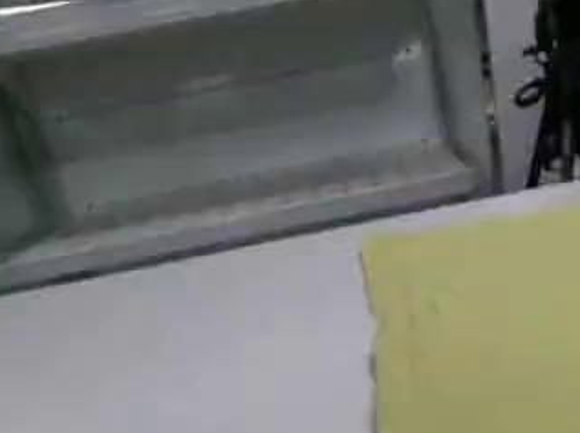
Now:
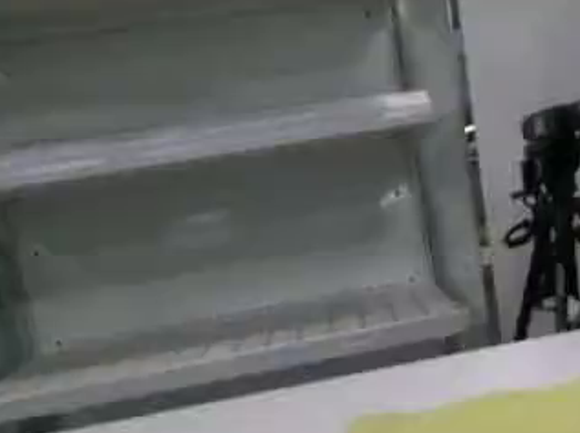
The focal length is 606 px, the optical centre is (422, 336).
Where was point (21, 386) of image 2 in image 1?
[62, 245]
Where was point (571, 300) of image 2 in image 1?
[577, 160]
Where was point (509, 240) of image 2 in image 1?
[520, 99]
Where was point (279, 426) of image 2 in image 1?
[301, 263]
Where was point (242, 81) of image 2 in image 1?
out of view
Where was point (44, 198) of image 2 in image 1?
[59, 59]
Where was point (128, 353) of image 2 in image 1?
[156, 214]
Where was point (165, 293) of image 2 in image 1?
[184, 156]
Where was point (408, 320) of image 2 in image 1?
[418, 180]
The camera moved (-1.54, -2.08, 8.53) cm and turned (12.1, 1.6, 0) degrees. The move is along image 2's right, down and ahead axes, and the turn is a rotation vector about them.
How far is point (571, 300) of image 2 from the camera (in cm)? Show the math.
Same point in image 1: (577, 160)
Lens distortion: small
With the camera's turn undone = (577, 160) rotated by (-12.1, -1.6, 0) degrees = (554, 293)
Shift in x = 554 - 571 = -17 px
Pixels from centre = 554 - 422 = 132 px
Depth = (focal length * move right - pixels from centre * move ahead) / shift = (606 * (-1.54) - 132 * 8.53) / (-17) = (-933.24 - 1125.96) / (-17) = -2059.2 / (-17) = 121.1 cm
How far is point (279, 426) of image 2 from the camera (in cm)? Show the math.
Same point in image 1: (301, 263)
Lens distortion: small
With the camera's turn undone = (301, 263) rotated by (-12.1, -1.6, 0) degrees = (284, 391)
Shift in y = 391 - 426 = -35 px
Pixels from centre = 391 - 336 = 55 px
Depth = (focal length * move down - pixels from centre * move ahead) / shift = (606 * (-2.08) - 55 * 8.53) / (-35) = (-1260.48 - 469.15) / (-35) = -1729.63 / (-35) = 49.4 cm
